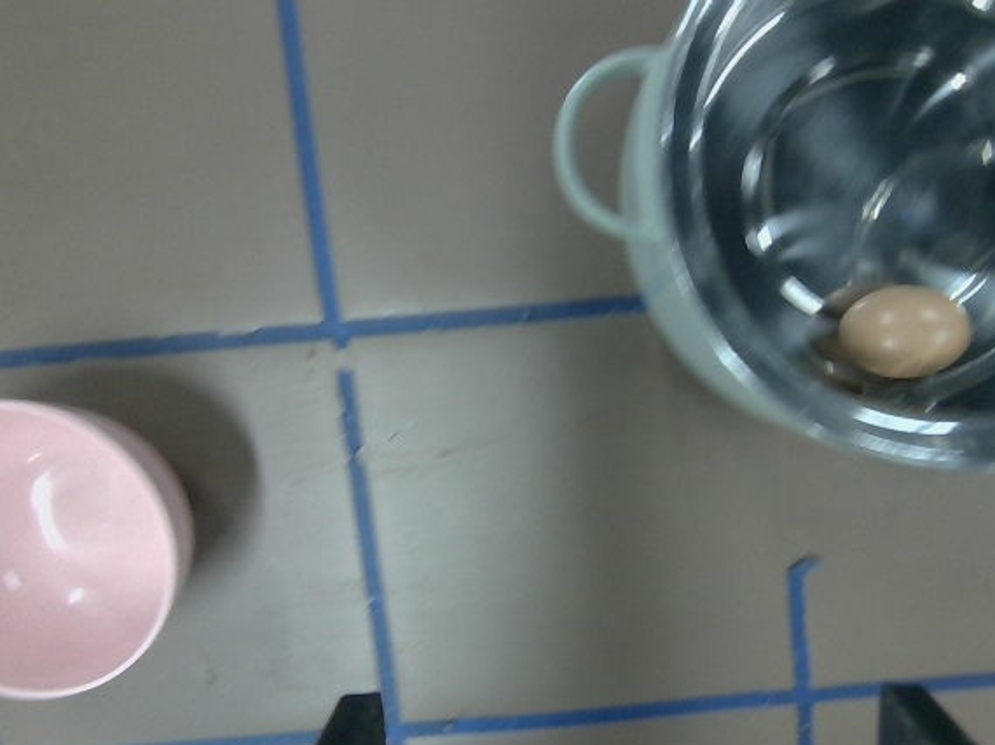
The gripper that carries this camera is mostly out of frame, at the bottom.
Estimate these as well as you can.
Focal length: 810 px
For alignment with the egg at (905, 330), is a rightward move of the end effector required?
yes
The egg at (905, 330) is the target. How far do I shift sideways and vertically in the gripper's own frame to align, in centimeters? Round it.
To line the gripper up with the egg at (905, 330) in its own frame, it should move 14 centimeters to the right and 8 centimeters up.
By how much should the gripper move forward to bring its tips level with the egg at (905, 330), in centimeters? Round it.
The egg at (905, 330) lies ahead of the gripper tips, along the gripper axis, by 20 centimeters.
